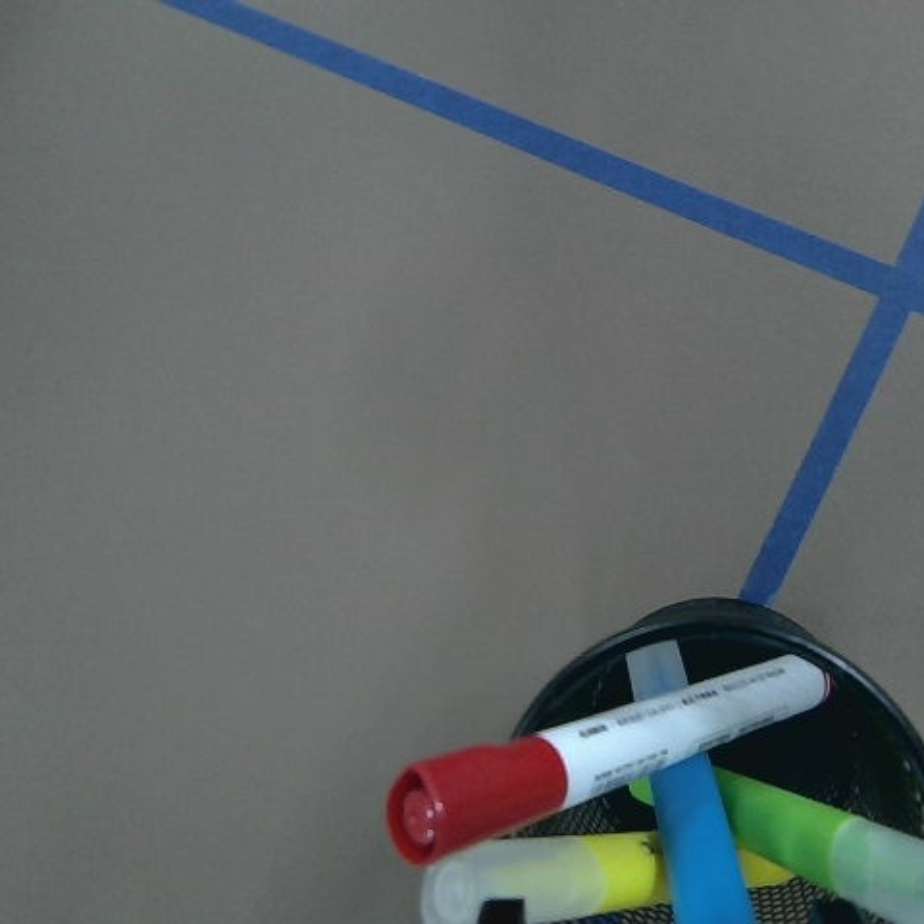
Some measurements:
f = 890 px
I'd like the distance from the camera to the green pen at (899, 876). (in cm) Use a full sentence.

The depth of the green pen at (899, 876) is 14.2 centimeters.

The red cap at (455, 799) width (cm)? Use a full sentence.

The physical width of the red cap at (455, 799) comes out to 1.4 centimeters.

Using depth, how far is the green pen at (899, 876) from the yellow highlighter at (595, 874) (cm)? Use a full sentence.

distance from the green pen at (899, 876) to the yellow highlighter at (595, 874) is roughly 5.2 centimeters

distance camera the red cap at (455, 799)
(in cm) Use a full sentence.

Measured from the camera, the red cap at (455, 799) is 13.5 centimeters away.

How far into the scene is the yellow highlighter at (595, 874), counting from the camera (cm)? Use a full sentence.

The yellow highlighter at (595, 874) is at a depth of 15.9 centimeters.

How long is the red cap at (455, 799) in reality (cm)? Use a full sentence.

Physically, the red cap at (455, 799) is about 2.9 centimeters in length.

